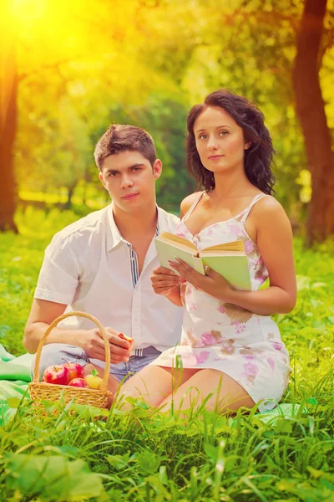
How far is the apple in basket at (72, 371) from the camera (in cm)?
358.6
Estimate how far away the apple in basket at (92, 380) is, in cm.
345.9
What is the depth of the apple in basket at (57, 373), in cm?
351.8
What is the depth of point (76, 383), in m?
3.441
